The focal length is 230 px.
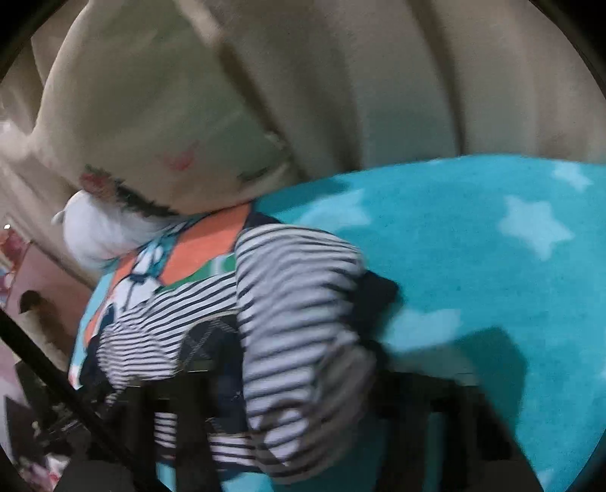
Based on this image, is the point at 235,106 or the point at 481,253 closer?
the point at 481,253

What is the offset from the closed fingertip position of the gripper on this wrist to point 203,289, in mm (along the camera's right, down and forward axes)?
(-70, -16, 28)

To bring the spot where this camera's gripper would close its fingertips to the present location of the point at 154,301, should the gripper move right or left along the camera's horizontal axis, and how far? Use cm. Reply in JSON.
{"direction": "left", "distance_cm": 13.3}

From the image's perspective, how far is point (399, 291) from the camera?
118mm

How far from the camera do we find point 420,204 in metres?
0.14

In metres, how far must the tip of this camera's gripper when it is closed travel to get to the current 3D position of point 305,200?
0.11

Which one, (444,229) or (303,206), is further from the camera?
(303,206)

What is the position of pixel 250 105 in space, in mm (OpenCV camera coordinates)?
(-39, -125, 155)

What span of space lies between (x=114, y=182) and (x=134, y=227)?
0.16m

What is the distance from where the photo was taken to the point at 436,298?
0.347 feet

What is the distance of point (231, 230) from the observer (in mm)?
221

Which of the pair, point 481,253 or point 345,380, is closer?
point 345,380

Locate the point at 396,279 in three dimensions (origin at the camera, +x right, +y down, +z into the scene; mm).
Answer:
(54, 10, 123)

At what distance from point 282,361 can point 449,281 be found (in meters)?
0.09

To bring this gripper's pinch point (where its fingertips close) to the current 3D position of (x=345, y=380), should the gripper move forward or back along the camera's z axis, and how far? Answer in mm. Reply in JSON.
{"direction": "back", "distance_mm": 51}

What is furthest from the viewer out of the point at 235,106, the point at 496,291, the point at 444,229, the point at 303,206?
the point at 303,206

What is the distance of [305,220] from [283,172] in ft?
0.27

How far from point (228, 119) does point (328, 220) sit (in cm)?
11.2

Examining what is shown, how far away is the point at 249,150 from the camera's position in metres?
0.19

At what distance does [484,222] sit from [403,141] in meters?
0.10

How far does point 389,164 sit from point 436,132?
0.06 m

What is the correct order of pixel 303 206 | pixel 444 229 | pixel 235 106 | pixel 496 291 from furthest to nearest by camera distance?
pixel 303 206, pixel 235 106, pixel 444 229, pixel 496 291

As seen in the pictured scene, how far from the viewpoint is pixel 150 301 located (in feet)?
0.61

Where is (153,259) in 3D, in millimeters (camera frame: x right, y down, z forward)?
(-217, -2, 297)

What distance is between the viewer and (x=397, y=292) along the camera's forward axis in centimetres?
11.7

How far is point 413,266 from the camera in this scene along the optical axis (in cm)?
12.1

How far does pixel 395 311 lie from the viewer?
11.3 cm
